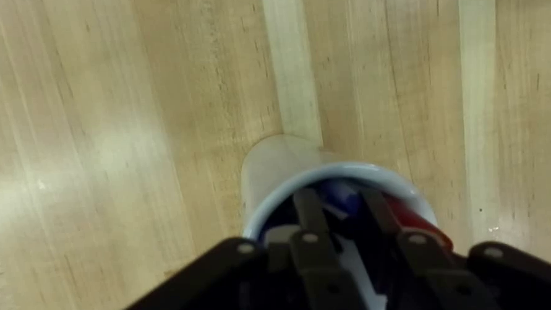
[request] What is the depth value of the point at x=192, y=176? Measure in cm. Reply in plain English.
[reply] It's 31.5 cm away.
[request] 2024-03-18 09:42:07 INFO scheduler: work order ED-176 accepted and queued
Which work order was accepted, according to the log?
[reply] ED-176
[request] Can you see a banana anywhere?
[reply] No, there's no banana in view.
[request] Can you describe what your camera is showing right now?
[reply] I'm looking down at a light wooden surface with a pale, whitish cup on it. My dark gripper fingers are at the bottom of the view, over the cup's opening. Something blue and something red show among the fingers, but they're too blurry and hidden for me to say what they are.
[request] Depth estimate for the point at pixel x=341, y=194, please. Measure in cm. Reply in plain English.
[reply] Depth: 16.5 cm.
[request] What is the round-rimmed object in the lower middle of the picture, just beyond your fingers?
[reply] A whitish cup.
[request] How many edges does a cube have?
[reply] Twelve.
